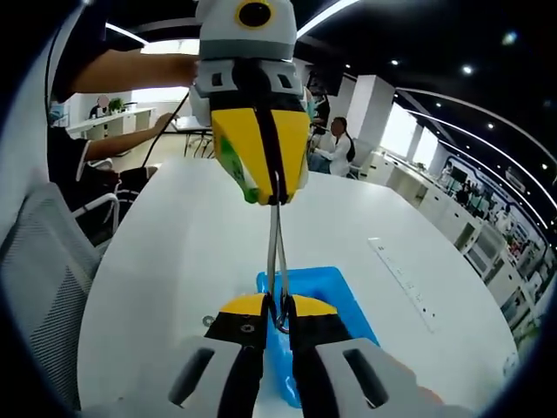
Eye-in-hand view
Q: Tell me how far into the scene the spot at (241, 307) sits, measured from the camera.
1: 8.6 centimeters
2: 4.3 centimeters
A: 1
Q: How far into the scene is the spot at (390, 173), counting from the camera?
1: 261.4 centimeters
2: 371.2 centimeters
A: 1
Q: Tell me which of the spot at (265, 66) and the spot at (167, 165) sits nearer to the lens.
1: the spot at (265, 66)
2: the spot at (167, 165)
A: 1
